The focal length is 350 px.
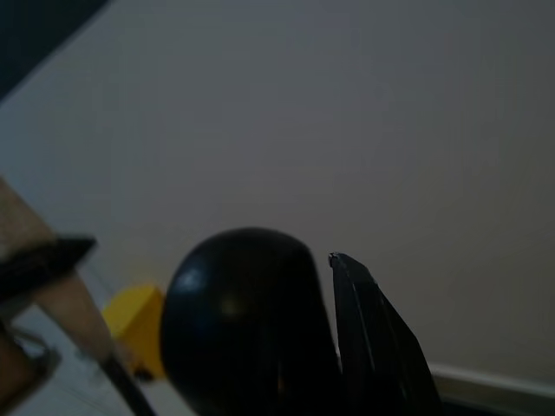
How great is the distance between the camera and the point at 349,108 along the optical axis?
449 millimetres

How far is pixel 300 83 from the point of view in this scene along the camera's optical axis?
461 millimetres

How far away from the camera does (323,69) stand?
435 millimetres

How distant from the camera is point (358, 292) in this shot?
80 mm

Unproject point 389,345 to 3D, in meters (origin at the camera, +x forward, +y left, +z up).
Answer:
(0.070, -0.023, -0.028)

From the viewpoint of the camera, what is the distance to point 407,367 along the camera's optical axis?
6.7cm

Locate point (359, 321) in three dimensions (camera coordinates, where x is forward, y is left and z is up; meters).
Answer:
(0.075, -0.018, -0.025)

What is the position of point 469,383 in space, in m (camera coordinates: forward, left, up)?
(0.619, -0.342, -0.315)

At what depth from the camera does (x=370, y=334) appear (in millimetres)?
72

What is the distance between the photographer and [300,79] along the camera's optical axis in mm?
457

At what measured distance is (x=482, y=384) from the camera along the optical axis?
605mm

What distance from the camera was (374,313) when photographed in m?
0.076
